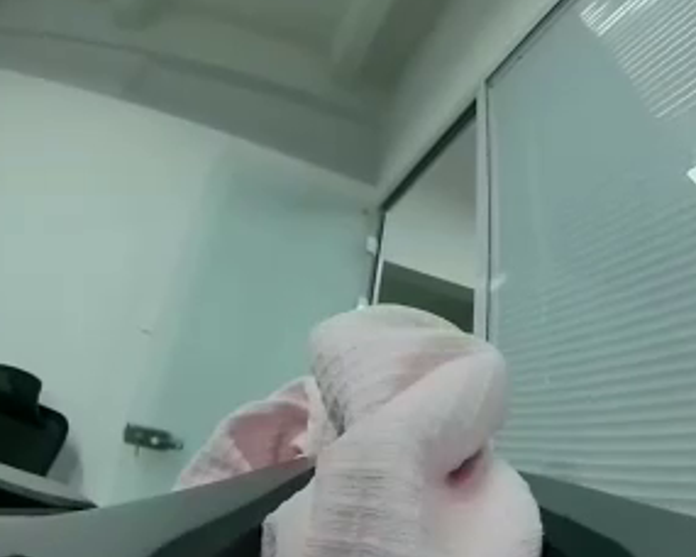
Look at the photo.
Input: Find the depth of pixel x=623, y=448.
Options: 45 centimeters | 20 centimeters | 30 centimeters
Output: 45 centimeters
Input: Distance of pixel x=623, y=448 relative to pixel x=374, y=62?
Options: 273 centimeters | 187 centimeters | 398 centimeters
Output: 273 centimeters
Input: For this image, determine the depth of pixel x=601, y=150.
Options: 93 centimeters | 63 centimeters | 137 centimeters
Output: 63 centimeters
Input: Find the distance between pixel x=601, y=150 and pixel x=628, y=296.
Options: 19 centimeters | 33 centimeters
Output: 33 centimeters
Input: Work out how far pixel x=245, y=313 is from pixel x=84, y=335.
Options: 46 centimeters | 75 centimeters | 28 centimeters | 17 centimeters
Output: 75 centimeters
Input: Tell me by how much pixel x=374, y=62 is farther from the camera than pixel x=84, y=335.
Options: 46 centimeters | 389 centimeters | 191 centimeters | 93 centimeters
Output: 93 centimeters
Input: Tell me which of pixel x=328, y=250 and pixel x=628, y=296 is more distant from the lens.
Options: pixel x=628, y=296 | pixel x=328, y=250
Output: pixel x=328, y=250
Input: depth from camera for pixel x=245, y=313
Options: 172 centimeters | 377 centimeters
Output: 172 centimeters
